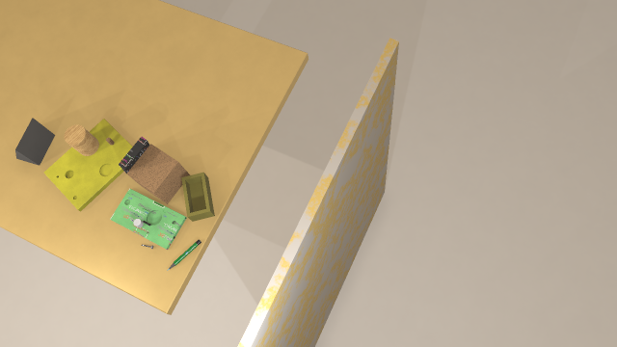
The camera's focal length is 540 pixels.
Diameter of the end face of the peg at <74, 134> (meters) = 0.047
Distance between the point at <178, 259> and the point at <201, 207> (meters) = 0.116
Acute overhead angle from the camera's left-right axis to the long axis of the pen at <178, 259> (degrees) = 43
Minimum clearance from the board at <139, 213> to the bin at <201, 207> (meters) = 0.010
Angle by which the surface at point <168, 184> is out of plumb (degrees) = 1
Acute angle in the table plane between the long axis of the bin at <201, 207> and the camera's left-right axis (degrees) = 77
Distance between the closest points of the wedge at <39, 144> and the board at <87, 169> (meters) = 0.030
